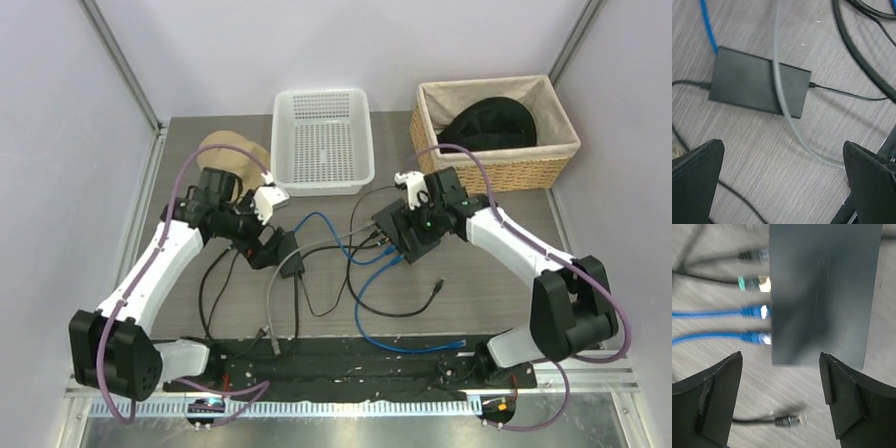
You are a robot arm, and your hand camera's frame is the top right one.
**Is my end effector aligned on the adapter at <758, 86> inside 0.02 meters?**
No

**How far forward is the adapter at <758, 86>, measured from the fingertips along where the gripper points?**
0.089 meters

